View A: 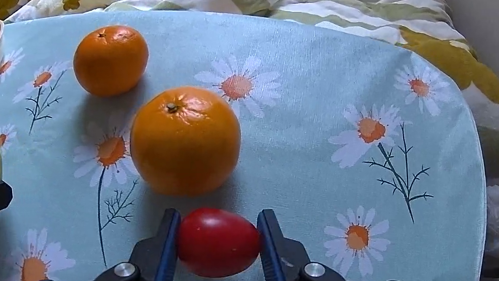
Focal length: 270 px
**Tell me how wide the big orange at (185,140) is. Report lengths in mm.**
roughly 55 millimeters

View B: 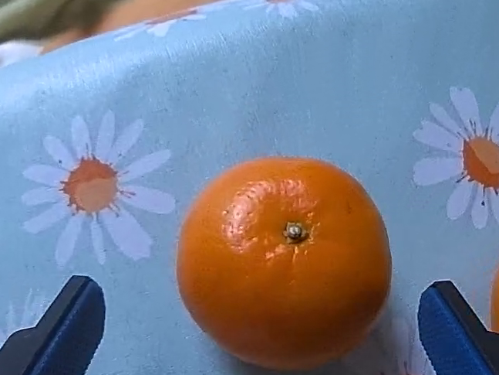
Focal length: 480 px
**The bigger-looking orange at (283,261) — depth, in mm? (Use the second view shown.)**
Somewhere near 106 millimeters.

